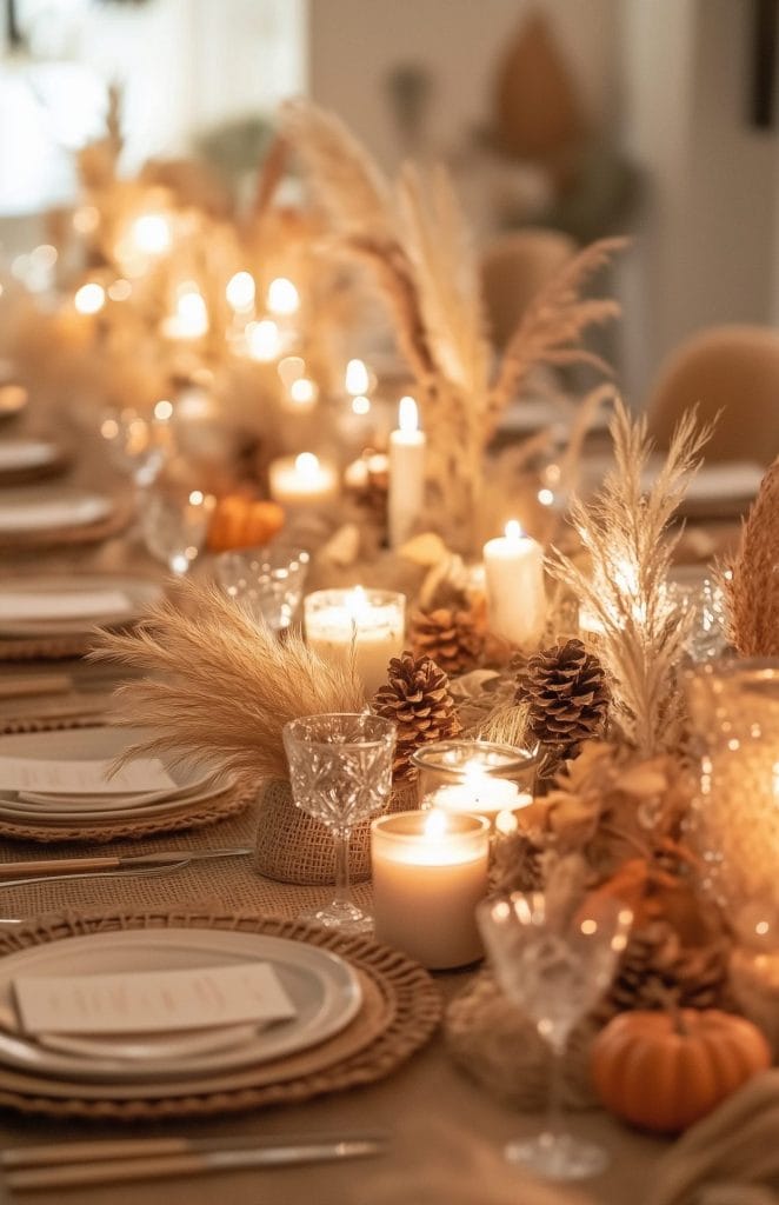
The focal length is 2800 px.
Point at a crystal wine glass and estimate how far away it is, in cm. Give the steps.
Position in the image: (554, 999)
Opposite edges: (547, 896), (560, 1177)
Size in pixels = sqrt((560 - 547)^2 + (1177 - 896)^2) = 281 px
True size ≈ 15.0 cm
Distance from the camera = focal length * true size / size in pixels = 2800 * 15.0 / 281 = 149.5 cm
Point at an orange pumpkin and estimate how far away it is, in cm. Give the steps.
Position in the image: (674, 1064)
Opposite edges: (593, 1080), (767, 1046)
Size in pixels = sqrt((767 - 593)^2 + (1080 - 1046)^2) = 177 px
True size ≈ 9.6 cm
Distance from the camera = focal length * true size / size in pixels = 2800 * 9.6 / 177 = 151.9 cm
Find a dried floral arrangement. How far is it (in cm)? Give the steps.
Position in the image: (441, 304)
Opposite edges: (304, 101), (474, 543)
Size in pixels = sqrt((474 - 304)^2 + (543 - 101)^2) = 474 px
True size ≈ 45.2 cm
Distance from the camera = focal length * true size / size in pixels = 2800 * 45.2 / 474 = 267.0 cm
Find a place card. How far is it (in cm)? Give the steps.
Position in the image: (152, 999)
Opposite edges: (17, 1006), (287, 997)
Size in pixels = sqrt((287 - 17)^2 + (1006 - 997)^2) = 270 px
True size ≈ 15.7 cm
Distance from the camera = focal length * true size / size in pixels = 2800 * 15.7 / 270 = 162.8 cm
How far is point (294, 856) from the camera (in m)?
1.900
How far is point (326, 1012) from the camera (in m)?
1.624
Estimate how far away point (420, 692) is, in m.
1.915
